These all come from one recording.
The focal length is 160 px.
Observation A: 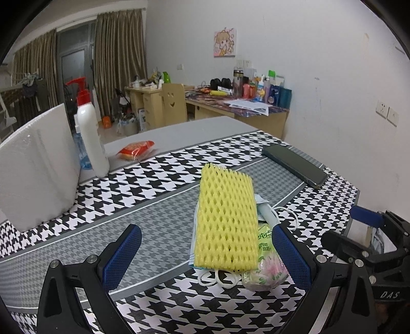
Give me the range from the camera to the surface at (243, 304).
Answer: around 0.119 m
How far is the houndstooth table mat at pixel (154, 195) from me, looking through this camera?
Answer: around 0.239 m
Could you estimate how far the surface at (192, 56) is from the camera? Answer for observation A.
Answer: around 1.495 m
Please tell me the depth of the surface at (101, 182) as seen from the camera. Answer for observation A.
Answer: around 0.256 m
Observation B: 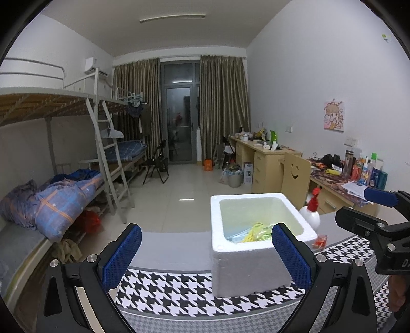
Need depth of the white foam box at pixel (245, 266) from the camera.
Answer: around 0.216 m
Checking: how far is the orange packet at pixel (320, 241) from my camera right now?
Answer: around 0.351 m
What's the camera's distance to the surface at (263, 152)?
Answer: around 1.767 m
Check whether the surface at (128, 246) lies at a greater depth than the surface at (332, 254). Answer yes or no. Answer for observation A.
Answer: no
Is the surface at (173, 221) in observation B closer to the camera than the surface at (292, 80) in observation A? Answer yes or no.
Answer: no
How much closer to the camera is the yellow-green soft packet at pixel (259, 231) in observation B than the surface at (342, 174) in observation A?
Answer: 0.447 m
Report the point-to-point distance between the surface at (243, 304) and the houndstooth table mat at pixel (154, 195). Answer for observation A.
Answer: around 0.198 m
